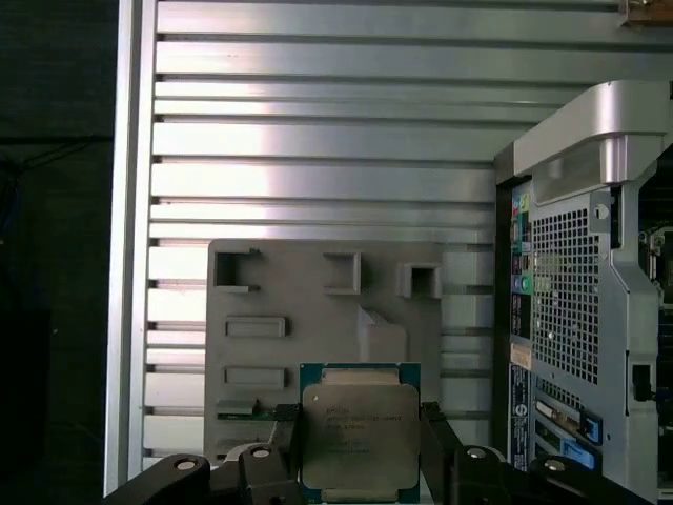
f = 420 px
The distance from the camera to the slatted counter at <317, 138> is 40.1cm.
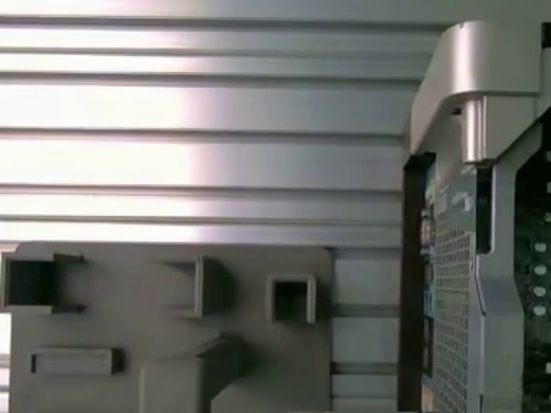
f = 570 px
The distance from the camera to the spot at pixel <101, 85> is 42.7cm.
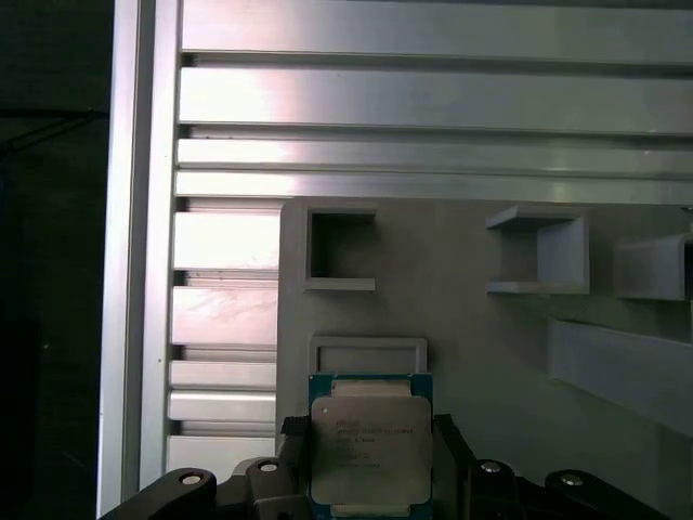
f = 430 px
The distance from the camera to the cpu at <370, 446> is 15.0cm.
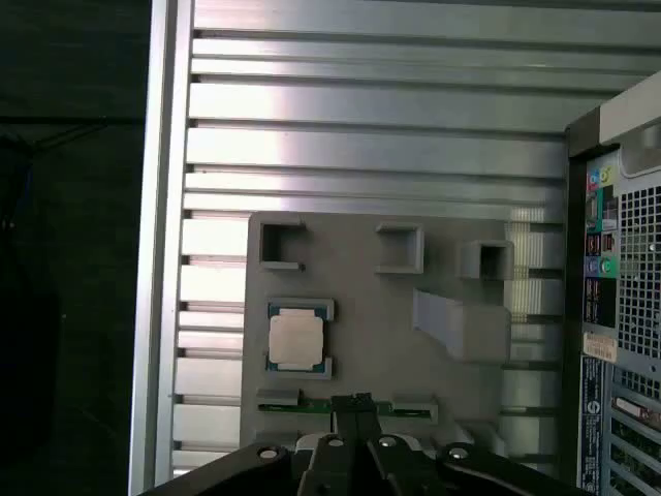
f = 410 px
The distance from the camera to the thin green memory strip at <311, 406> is 33.2cm.
